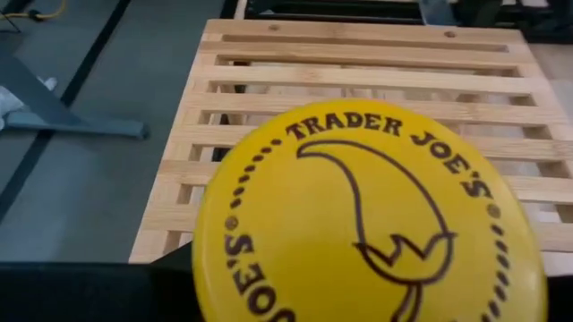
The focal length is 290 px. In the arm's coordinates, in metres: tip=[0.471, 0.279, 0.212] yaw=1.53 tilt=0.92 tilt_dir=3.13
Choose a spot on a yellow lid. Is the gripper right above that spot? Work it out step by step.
Yellow lid: at (367, 219)
Spot straight below the gripper: (313, 248)
Offset right in the image ≈ 0.008 m
Offset up in the image ≈ -0.021 m, ignoring height (the point only appears above the landing spot because of the viewpoint)
Image right, in the arm's axes = (cos(yaw), sin(yaw)) = (cos(1.53), sin(1.53)) = (0.041, 0.999)
Image up, in the arm's axes = (-sin(yaw), cos(yaw)) = (-0.999, 0.041)
Move = offset right × image right + offset up × image up = 0.008 × (0.041, 0.999) + (-0.021) × (-0.999, 0.041) = (0.021, 0.007) m
Goal = tip + move = (0.471, 0.279) + (0.021, 0.007) = (0.492, 0.286) m
Distance to move = √(0.021² + 0.007²) = 0.022 m
Lined up (within 0.02 m)? 0.022 ≥ 0.02, so no
